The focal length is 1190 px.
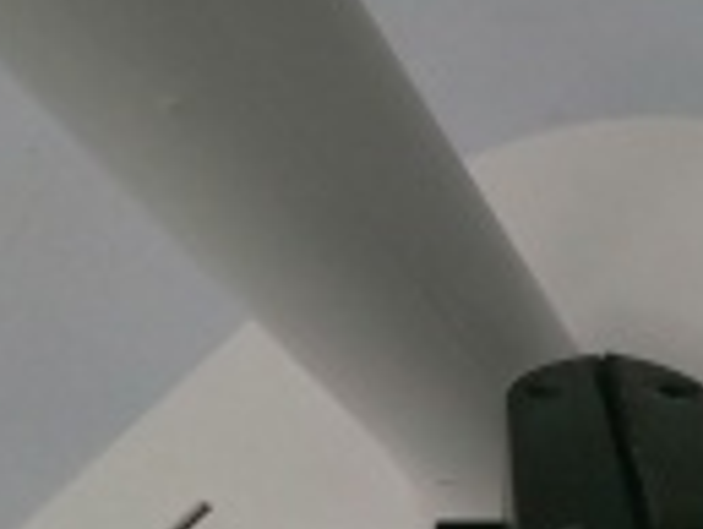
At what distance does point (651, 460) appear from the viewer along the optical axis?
82mm

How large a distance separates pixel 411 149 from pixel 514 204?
6.7cm

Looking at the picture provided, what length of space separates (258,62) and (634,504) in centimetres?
3.8

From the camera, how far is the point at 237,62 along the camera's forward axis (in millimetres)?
78

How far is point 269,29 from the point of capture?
7.8 cm

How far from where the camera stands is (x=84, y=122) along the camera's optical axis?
81 millimetres

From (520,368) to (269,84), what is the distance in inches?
1.21

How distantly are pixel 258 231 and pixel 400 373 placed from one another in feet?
0.050

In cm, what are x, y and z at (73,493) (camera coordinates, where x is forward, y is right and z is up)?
(16.4, -3.7, -3.1)

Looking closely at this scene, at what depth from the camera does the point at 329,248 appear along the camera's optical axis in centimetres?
9.0

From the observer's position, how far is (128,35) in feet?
0.244

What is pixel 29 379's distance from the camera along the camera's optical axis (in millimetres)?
231

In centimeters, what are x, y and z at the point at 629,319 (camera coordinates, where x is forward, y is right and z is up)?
(13.6, 3.3, -0.6)

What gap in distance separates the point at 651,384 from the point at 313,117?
3.6cm

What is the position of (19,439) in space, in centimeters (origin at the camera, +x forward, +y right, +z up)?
(22.3, -6.0, -3.2)

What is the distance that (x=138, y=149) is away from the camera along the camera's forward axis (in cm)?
8.2

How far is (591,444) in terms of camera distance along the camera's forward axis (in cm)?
8.4
